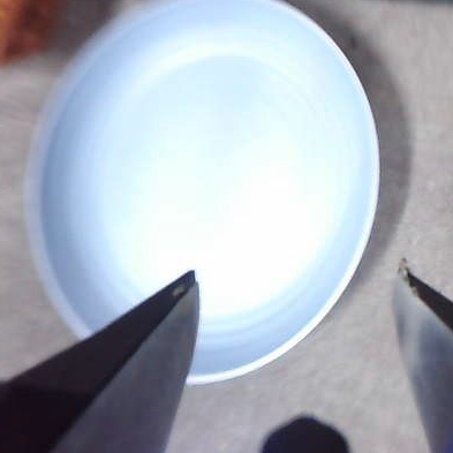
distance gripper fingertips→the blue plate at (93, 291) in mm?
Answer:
217 millimeters.
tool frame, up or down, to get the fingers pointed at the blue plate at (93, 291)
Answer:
Down.
